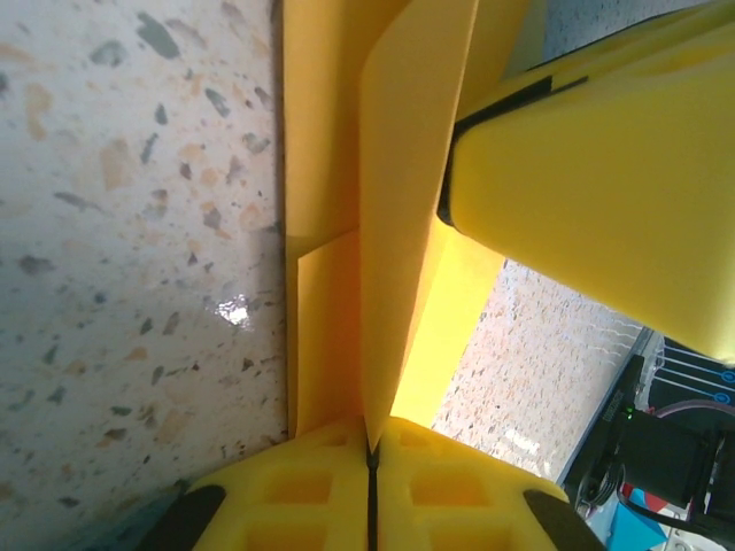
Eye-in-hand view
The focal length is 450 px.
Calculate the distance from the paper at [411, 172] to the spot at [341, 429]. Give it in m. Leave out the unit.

0.047

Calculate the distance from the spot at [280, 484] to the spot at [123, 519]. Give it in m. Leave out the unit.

0.022

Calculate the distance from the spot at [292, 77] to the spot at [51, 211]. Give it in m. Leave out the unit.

0.035

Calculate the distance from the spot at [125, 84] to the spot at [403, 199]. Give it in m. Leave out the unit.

0.039

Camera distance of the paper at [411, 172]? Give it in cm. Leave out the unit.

6.7

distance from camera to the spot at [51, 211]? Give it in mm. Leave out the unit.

46

